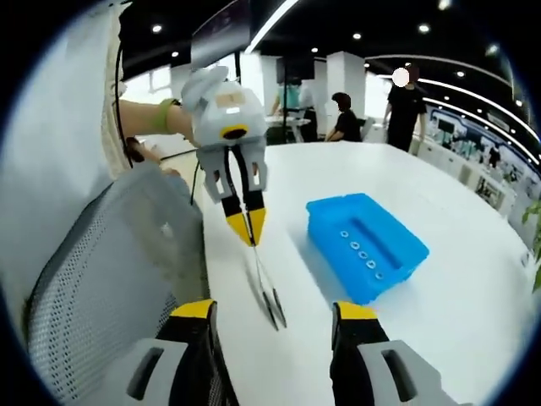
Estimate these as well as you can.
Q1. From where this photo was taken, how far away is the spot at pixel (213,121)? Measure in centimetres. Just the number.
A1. 12.0

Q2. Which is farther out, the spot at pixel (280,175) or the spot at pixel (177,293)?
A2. spot at pixel (280,175)

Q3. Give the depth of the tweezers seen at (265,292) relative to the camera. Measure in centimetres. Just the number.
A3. 20.6

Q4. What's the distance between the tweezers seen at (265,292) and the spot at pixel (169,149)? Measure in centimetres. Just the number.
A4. 449.3

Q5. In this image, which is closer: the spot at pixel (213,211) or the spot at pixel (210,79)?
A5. spot at pixel (210,79)

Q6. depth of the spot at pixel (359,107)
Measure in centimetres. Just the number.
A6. 311.9

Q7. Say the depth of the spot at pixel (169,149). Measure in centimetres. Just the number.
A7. 355.2

